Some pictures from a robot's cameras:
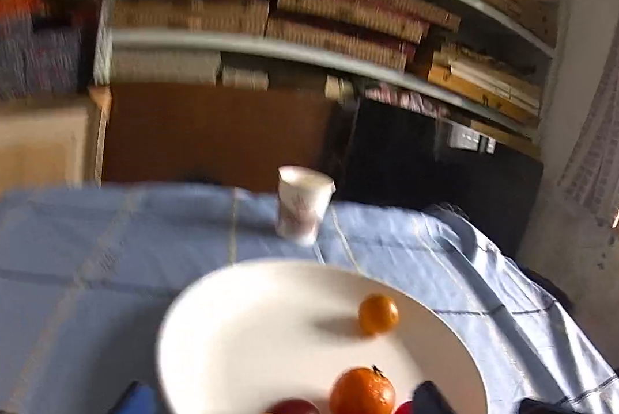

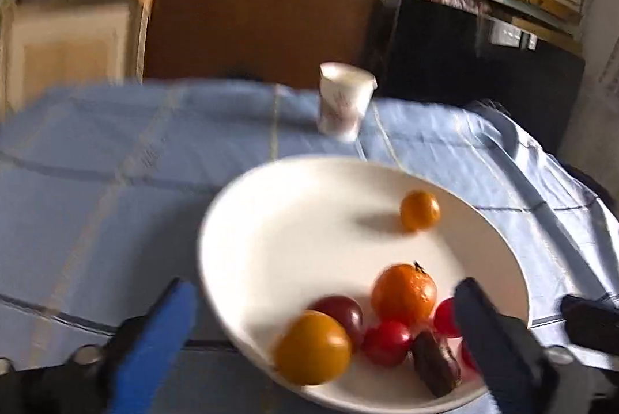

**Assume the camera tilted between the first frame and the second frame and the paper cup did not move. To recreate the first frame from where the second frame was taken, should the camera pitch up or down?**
Up

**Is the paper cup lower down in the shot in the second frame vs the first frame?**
No

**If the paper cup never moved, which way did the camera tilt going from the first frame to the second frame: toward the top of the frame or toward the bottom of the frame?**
Toward the bottom of the frame

